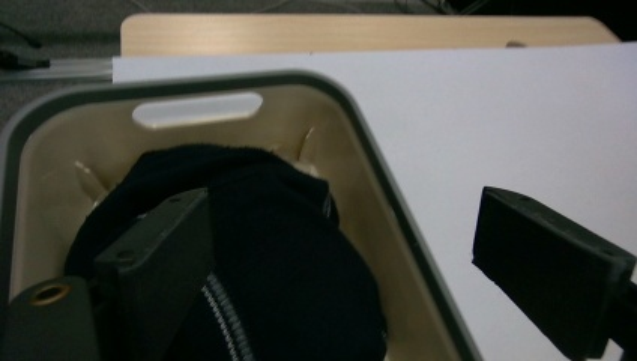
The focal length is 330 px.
### Calculate the distance from the spot at pixel 2,233 to the spot at pixel 86,321. In centimeters, please.
14.8 centimetres

### The spot at pixel 484,163 is further than the spot at pixel 86,321 by how much? In centimeters, please.
29.7 centimetres

### Let me check the distance from the spot at pixel 126,217 to the spot at pixel 484,163. In centimeters, please.
33.2 centimetres

### Quick one: depth of the spot at pixel 271,54? In centimeters, please.
36.9 centimetres

### whats closer to the camera the spot at pixel 2,233 or the spot at pixel 322,65
the spot at pixel 2,233

